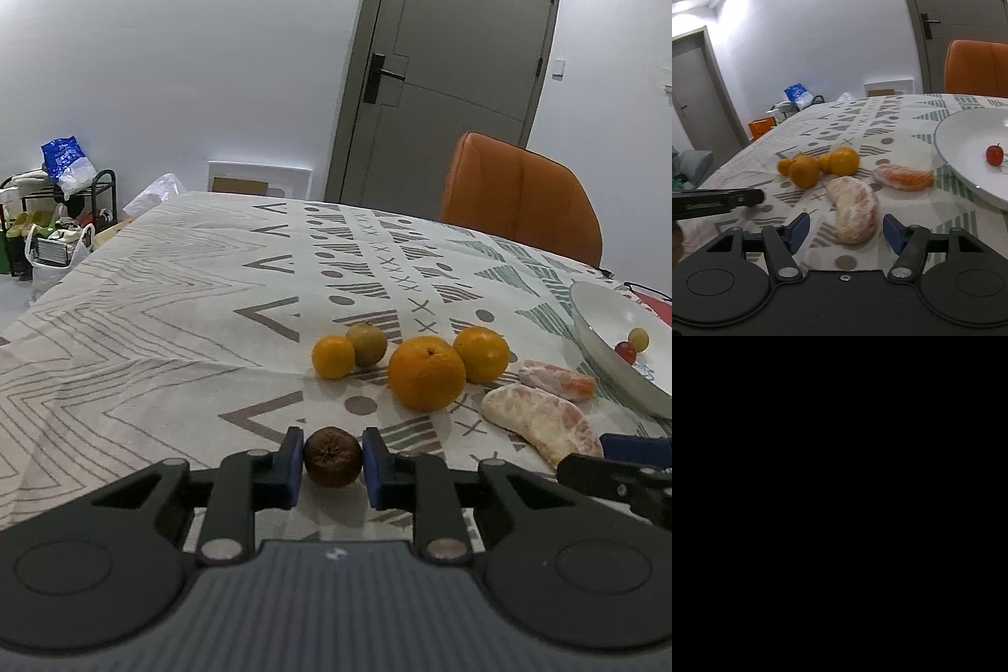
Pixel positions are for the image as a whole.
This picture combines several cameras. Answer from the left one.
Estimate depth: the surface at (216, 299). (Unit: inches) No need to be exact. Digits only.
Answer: 10
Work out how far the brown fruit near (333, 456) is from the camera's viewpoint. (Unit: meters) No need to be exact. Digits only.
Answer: 0.13
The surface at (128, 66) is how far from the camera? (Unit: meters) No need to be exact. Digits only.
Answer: 1.19
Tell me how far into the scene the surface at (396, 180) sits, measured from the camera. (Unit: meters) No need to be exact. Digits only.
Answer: 1.61
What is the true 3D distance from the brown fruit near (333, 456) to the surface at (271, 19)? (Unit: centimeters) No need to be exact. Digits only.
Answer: 172
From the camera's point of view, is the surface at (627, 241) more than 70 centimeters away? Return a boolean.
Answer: True
